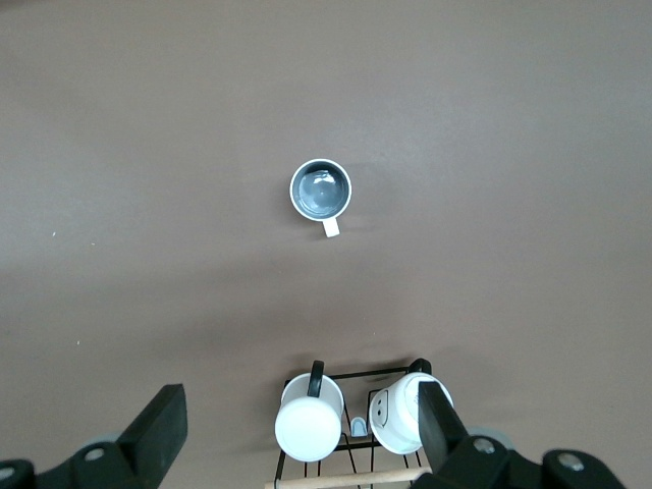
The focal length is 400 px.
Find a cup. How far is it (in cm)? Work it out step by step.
Location: (309, 420)
Edges: (280, 408), (341, 414)
Size in the image = √((341 - 280)² + (414 - 408)²) = 61 px
Real size ≈ 8.0 cm
Depth = focal length · real size / size in the image = 400 · 8.0 / 61 = 52.5 cm
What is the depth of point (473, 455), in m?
0.100
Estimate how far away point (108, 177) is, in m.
0.624
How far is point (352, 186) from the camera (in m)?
0.621
